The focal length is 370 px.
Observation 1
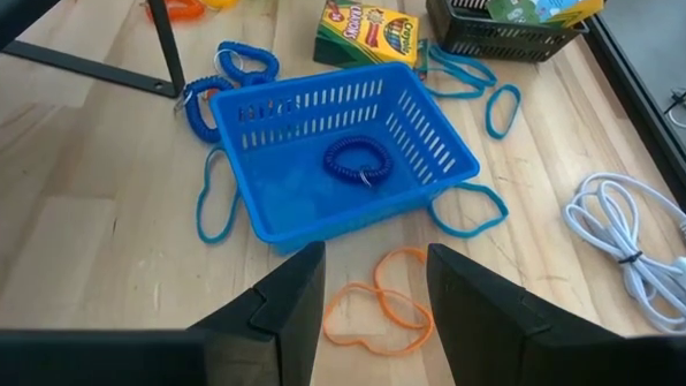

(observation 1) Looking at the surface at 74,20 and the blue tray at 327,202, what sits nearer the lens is the blue tray at 327,202.
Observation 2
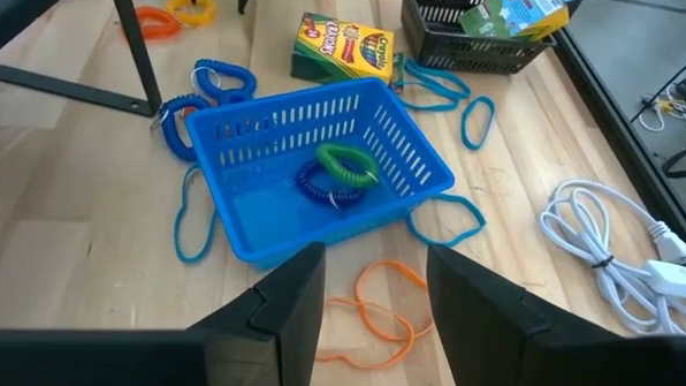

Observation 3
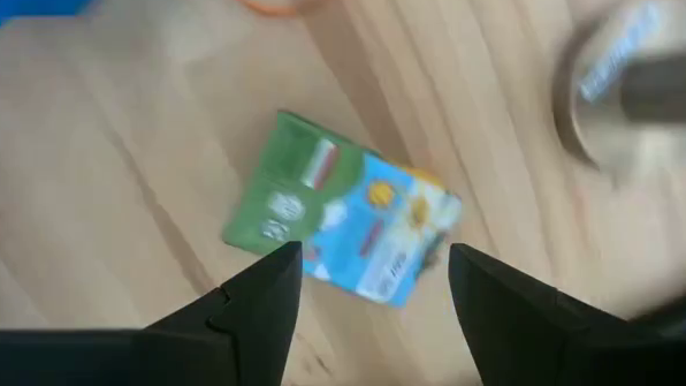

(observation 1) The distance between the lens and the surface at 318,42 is 34.6 centimetres.
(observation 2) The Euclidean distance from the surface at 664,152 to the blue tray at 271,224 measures 223.6 centimetres.
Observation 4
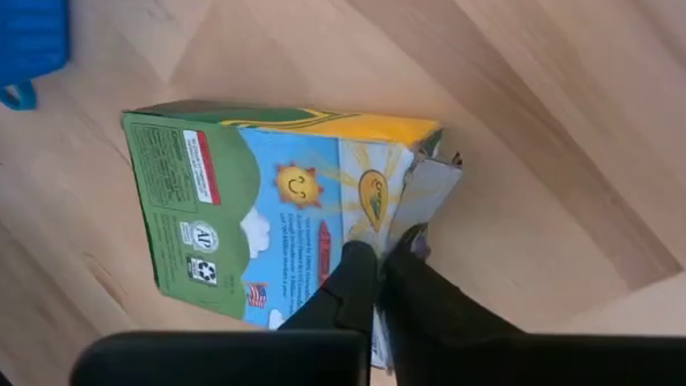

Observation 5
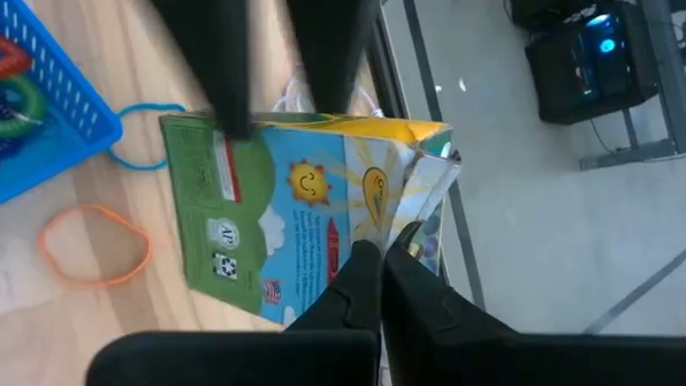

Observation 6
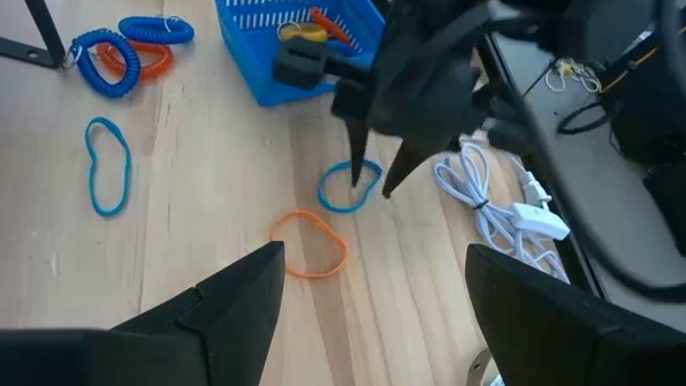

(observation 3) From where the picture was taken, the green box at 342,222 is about 19.0 centimetres away.
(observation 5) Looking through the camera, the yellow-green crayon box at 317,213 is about 10.8 centimetres away.
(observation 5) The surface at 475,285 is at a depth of 167.3 centimetres.
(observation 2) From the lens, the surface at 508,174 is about 34.8 centimetres away.
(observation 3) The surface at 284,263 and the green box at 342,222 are 10.3 centimetres apart.
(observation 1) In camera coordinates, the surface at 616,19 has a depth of 225.2 centimetres.
